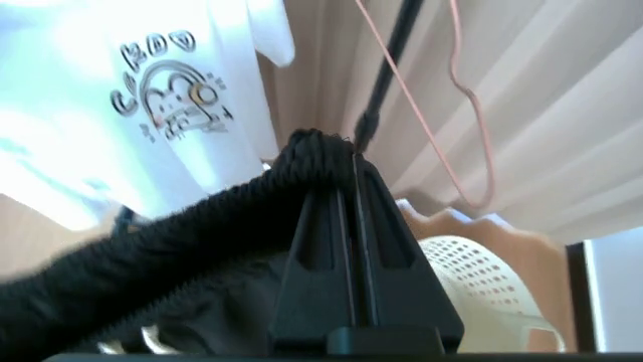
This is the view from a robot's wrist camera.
1. i need the depth for the spot at (414, 200)
a. 357.7 centimetres b. 213.0 centimetres c. 126.8 centimetres
c.
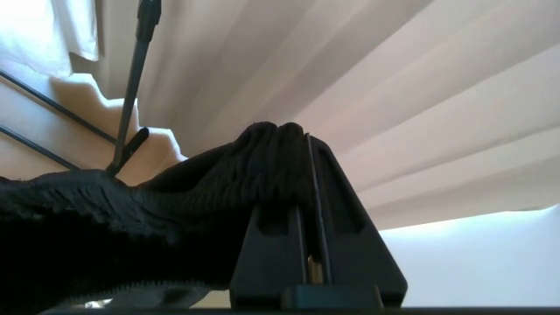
2. i need the depth for the spot at (23, 87)
a. 103.3 centimetres b. 48.8 centimetres
a.
